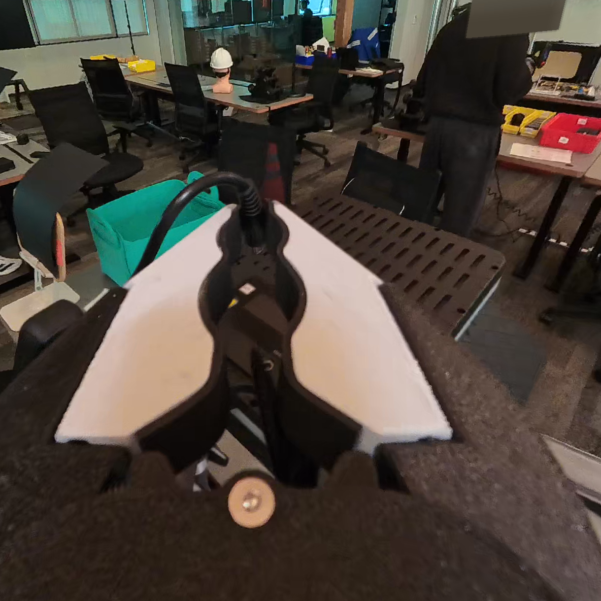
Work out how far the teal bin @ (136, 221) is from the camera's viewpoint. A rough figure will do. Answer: 143 cm, roughly.
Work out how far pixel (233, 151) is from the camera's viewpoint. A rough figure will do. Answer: 204 cm, roughly.
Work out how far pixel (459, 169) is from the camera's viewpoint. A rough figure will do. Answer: 211 cm, roughly.
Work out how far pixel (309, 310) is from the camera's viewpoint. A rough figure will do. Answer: 9 cm, roughly.
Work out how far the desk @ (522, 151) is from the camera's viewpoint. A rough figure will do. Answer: 231 cm, roughly.
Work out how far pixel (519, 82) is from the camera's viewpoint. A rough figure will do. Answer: 179 cm, roughly.
